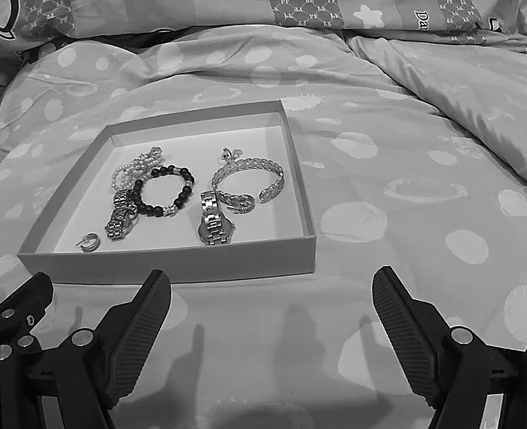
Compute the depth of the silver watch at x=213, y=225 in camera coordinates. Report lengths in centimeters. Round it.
21cm
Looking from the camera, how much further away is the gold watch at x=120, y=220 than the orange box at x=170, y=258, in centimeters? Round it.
6cm
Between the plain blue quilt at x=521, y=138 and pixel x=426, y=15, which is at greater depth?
pixel x=426, y=15
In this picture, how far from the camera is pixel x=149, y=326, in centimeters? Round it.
9cm
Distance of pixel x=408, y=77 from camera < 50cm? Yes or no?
yes
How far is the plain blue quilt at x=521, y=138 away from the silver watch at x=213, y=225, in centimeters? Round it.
31cm
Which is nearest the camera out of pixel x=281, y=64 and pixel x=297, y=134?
pixel x=297, y=134
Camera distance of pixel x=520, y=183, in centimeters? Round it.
23cm
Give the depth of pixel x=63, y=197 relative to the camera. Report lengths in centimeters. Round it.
24cm
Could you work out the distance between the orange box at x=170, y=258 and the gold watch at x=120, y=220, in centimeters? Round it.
9cm
